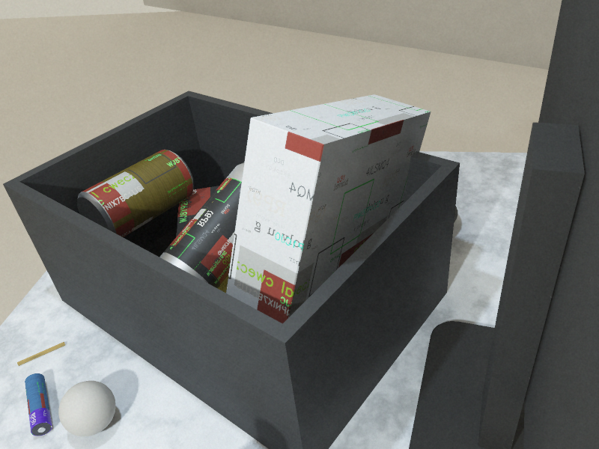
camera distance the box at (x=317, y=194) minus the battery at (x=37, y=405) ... -13.6 cm
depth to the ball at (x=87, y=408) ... 47.1 cm
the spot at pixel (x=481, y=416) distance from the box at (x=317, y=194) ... 24.9 cm
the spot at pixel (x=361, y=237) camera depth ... 48.5 cm
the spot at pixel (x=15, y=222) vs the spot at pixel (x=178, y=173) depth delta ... 176.2 cm
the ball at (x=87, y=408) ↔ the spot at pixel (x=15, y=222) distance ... 221.2 cm
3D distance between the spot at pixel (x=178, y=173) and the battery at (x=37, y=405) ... 28.2 cm
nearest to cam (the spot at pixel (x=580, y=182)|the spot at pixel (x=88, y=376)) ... the spot at pixel (x=580, y=182)
